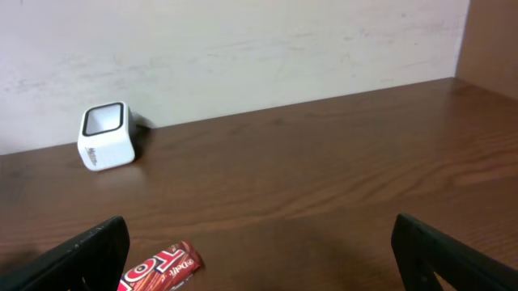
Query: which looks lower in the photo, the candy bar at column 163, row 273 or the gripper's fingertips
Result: The candy bar at column 163, row 273 is lower in the photo.
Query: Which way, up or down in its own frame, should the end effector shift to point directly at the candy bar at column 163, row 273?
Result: Move the gripper down.
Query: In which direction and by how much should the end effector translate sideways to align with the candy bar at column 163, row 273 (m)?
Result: Something like 0.090m left.
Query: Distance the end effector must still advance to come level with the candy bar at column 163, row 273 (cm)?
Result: 10.4cm in the pointing direction.
